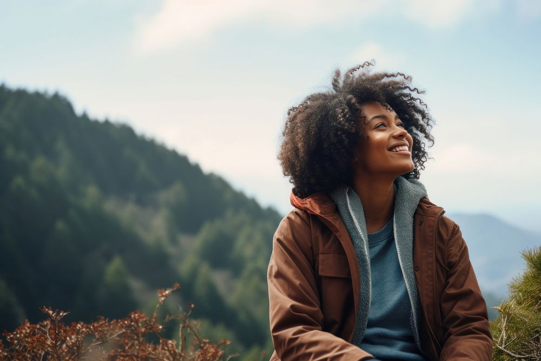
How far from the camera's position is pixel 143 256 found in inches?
1468

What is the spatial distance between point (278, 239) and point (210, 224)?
131 ft

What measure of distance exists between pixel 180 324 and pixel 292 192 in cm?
183

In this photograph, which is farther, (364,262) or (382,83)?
(382,83)

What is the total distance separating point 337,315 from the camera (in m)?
2.09

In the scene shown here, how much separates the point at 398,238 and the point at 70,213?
3339 centimetres

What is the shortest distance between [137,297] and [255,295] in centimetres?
786

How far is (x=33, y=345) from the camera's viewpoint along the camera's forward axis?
3.20 m

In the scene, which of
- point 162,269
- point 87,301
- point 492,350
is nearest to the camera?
point 492,350

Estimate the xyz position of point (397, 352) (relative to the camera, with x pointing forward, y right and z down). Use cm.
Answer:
(202, 45, 61)

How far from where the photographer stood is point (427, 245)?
7.06 feet

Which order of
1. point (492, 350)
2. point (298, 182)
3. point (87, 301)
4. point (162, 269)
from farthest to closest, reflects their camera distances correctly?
1. point (162, 269)
2. point (87, 301)
3. point (298, 182)
4. point (492, 350)

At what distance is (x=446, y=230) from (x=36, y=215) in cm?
3236

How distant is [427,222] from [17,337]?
8.01 feet

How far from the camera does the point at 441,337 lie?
2.10m

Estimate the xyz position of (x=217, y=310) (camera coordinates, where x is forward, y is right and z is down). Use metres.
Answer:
(33.81, -3.18, 7.76)

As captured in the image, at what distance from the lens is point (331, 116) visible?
236 cm

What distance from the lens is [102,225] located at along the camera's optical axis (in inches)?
1412

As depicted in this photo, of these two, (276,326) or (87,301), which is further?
(87,301)

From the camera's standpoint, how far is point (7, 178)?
34.0 meters

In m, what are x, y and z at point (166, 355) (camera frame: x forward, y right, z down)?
(3.59, -0.66, 1.11)

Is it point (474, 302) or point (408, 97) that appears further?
point (408, 97)

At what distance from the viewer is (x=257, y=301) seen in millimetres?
36281
